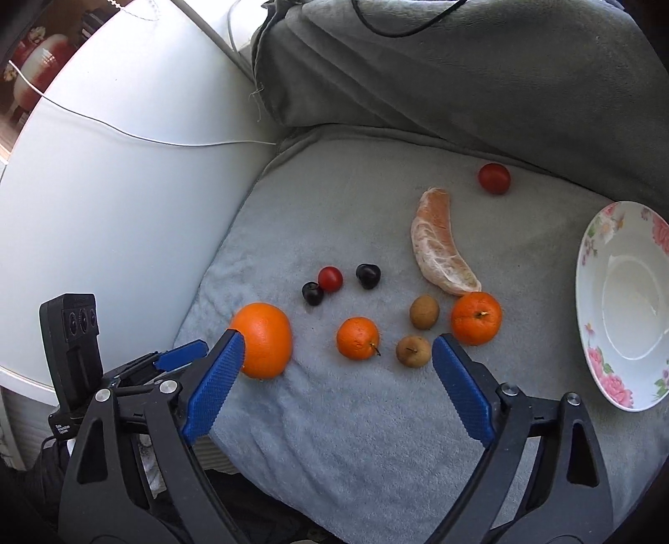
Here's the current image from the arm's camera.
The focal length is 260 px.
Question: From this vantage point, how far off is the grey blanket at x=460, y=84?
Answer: Looks like 16.0 cm.

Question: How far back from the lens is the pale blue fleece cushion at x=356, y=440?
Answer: The pale blue fleece cushion at x=356, y=440 sits about 18.5 cm away.

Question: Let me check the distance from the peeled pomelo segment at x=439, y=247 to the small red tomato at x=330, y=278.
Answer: About 10.5 cm.

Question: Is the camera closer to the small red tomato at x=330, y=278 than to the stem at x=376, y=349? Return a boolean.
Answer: False

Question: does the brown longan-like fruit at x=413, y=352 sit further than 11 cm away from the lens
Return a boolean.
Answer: True

